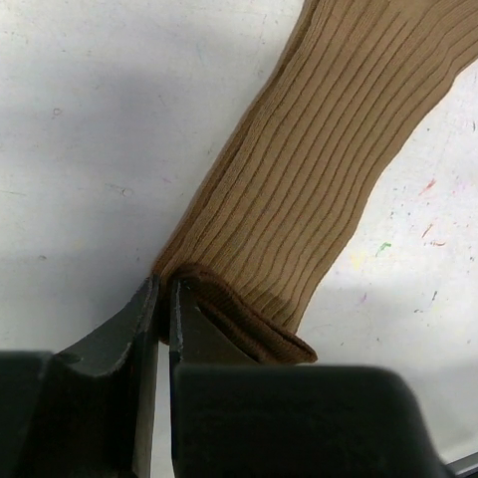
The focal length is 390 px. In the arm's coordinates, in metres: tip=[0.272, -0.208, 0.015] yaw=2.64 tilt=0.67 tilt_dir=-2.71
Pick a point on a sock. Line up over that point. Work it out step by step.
Sock: at (364, 67)
Where the gripper would land: (160, 280)
Error right in the picture ~ 0.086 m
Error up in the picture ~ 0.080 m
Picture right, in the arm's axes = (cos(yaw), sin(yaw)) = (cos(2.64), sin(2.64)) = (-0.877, 0.481)
Picture up, in the arm's axes = (-sin(yaw), cos(yaw)) = (-0.481, -0.877)
Move = error right * picture right + error up * picture up = 0.086 * (-0.877, 0.481) + 0.080 * (-0.481, -0.877) = (-0.114, -0.029) m
New position = tip + move = (0.272, -0.208) + (-0.114, -0.029) = (0.158, -0.237) m
Distance to move = sqrt((-0.114)**2 + (-0.029)**2) = 0.118 m
Already lined up (within 0.02 m)? 0.118 >= 0.02, so no
